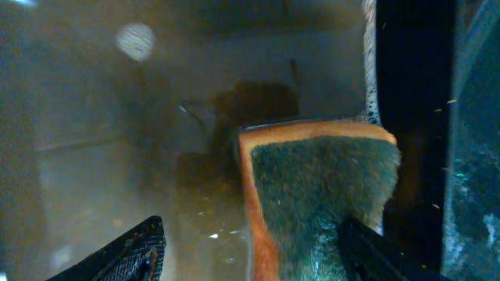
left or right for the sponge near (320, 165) right
